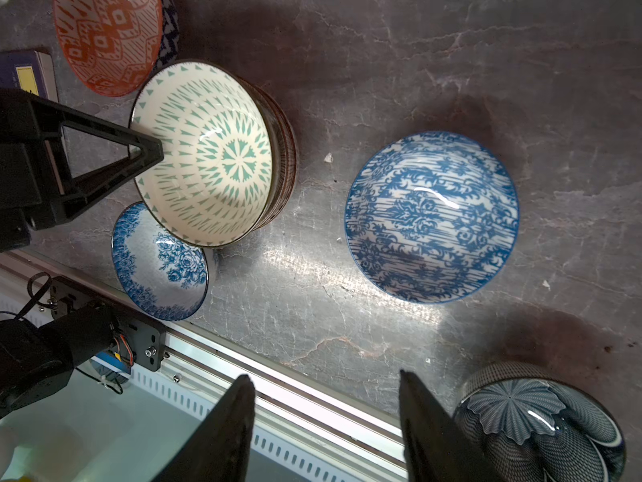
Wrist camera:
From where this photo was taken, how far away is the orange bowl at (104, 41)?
About 0.27 m
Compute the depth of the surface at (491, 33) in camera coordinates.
About 0.20 m
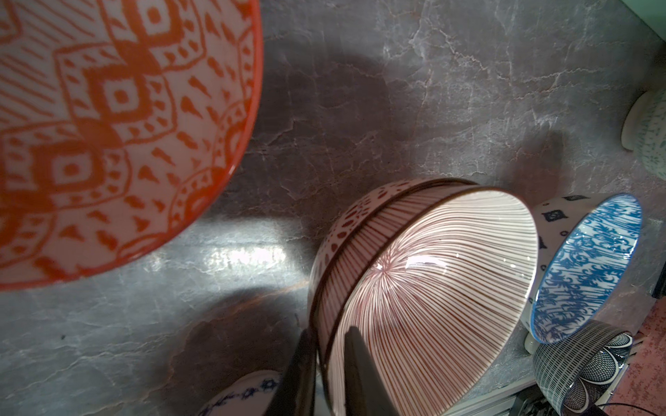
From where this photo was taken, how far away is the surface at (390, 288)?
About 0.15 m
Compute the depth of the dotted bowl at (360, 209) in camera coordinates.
About 0.10 m
